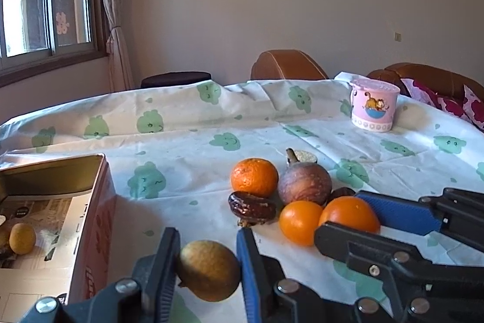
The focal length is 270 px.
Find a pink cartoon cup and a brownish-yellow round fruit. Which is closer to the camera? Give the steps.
Pink cartoon cup: pixel (373, 99), depth ≈ 39.4 cm
Brownish-yellow round fruit: pixel (206, 266), depth ≈ 9.4 cm
Comparison: 9.4 < 39.4
Closer: brownish-yellow round fruit
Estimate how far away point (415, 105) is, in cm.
41.1
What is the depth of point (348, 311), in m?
0.067
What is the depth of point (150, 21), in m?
2.266
